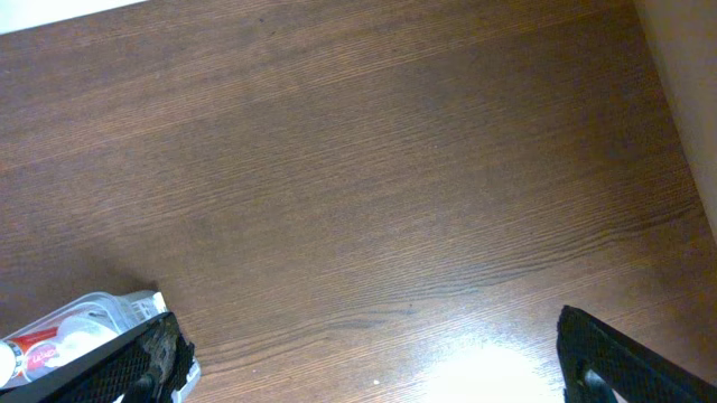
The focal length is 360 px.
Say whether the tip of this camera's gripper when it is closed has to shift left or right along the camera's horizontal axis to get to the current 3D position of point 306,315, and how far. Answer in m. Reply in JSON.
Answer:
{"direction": "left", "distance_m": 0.053}

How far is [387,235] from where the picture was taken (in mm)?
407

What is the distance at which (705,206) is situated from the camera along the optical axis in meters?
0.434

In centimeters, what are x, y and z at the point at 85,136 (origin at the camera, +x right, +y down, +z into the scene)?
(-29.5, -7.0, 39.3)

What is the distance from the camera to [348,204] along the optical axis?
0.406 metres

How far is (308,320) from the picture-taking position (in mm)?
394

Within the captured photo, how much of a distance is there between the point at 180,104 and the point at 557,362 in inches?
16.69

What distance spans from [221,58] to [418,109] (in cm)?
23.2

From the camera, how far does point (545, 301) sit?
41.3cm

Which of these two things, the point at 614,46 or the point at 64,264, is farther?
the point at 614,46

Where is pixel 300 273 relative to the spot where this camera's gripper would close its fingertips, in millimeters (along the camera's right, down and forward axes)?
(-59, 45, 303)

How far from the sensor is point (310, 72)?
41.5 centimetres

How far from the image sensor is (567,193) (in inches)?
16.70

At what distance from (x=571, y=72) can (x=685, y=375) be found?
46.4cm

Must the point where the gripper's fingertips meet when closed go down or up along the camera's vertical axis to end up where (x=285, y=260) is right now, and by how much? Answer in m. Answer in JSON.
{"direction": "down", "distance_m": 0.031}

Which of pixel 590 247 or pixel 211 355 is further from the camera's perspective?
pixel 590 247

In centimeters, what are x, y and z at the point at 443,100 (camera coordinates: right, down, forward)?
(10.2, -11.7, 42.3)

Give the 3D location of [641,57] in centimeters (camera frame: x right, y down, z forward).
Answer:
(35.3, -17.6, 44.3)

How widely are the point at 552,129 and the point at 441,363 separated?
0.300 metres

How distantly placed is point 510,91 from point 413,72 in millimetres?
117

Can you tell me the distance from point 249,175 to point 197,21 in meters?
0.187

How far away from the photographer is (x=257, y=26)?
41.6 centimetres

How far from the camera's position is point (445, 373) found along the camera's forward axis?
400mm

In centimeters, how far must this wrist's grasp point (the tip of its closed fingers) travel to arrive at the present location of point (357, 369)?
33.5
